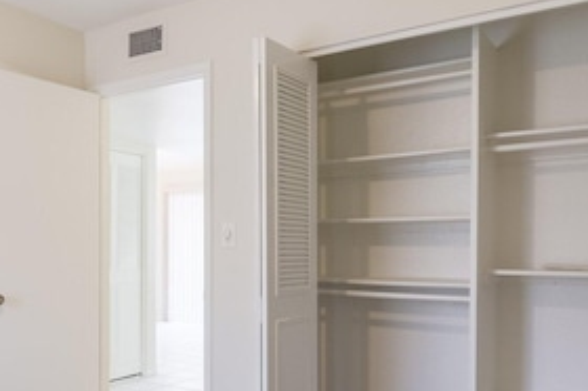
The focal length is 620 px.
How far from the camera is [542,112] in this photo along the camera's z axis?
10.1 feet

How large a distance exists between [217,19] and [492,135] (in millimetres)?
1455

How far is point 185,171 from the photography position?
932cm

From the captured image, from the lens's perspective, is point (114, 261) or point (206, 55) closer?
point (206, 55)

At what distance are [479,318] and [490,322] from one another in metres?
0.16

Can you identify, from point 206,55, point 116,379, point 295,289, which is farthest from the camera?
point 116,379

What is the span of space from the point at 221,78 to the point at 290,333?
1.36 meters

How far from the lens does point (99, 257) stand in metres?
3.54

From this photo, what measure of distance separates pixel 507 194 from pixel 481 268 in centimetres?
52

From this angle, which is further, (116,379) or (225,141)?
(116,379)

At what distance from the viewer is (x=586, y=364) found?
2.94 metres

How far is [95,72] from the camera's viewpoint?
12.1ft

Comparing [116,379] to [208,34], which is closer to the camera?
[208,34]

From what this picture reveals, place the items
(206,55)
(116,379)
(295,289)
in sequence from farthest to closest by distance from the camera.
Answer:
(116,379)
(206,55)
(295,289)

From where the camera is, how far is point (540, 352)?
119 inches

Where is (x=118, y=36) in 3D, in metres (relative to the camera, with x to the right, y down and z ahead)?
(-1.03, -0.92, 3.61)

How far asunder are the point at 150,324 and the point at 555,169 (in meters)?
3.99

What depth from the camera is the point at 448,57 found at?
3.37 metres

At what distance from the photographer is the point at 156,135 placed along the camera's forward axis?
5.75 metres

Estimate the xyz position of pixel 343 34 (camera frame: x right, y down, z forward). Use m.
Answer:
(0.20, -0.71, 3.01)

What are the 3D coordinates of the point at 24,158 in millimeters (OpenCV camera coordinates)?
(-1403, -196, 3071)

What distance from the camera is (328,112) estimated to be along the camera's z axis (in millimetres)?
3598

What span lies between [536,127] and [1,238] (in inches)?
102
